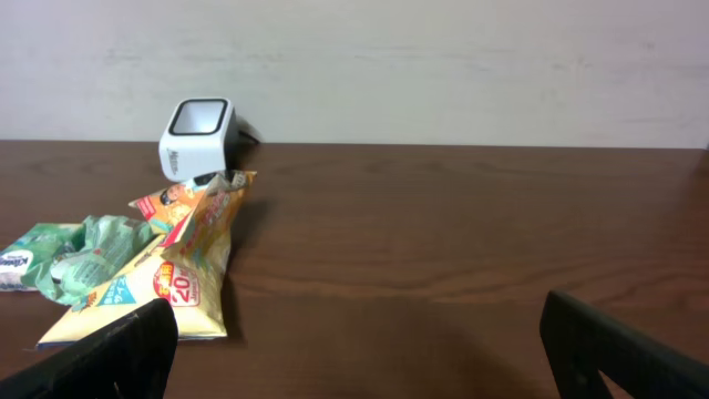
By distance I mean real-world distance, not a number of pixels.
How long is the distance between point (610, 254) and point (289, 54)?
0.488m

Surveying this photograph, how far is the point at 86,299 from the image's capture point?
263 millimetres

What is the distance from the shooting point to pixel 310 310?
306mm

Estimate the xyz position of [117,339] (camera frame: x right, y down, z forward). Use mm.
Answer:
(-48, 29, 73)

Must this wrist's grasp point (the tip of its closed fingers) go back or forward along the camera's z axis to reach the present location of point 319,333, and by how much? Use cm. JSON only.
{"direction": "forward", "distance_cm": 19.1}

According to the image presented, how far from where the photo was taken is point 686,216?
1.391ft

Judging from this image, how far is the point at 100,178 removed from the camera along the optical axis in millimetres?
514

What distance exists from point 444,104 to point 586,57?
0.702 ft

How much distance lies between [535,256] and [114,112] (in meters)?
0.669

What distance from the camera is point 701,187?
480 millimetres

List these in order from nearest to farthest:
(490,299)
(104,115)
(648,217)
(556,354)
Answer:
(556,354)
(490,299)
(648,217)
(104,115)

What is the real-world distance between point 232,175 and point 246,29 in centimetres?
27.9

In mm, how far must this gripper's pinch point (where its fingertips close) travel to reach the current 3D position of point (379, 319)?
214

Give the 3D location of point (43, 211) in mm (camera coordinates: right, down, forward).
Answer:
(-384, 16, 444)

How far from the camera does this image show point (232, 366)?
262 millimetres

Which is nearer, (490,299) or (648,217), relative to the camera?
(490,299)

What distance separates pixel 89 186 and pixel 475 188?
0.531 m

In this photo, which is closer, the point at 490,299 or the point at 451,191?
the point at 490,299

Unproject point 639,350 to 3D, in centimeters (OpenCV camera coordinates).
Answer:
(5.3, 2.8, 6.5)

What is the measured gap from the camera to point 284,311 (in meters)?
0.305

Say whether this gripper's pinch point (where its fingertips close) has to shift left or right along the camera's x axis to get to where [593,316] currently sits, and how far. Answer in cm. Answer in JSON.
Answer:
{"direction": "right", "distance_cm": 5.3}

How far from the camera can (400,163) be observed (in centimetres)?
54.6

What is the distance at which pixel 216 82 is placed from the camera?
57.1cm

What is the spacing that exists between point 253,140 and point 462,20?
38.0 cm

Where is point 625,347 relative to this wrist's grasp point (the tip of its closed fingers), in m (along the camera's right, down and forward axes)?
(0.052, -0.006, -0.027)

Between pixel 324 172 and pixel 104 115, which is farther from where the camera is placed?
pixel 104 115

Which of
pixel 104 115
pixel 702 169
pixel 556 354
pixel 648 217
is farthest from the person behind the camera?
pixel 104 115
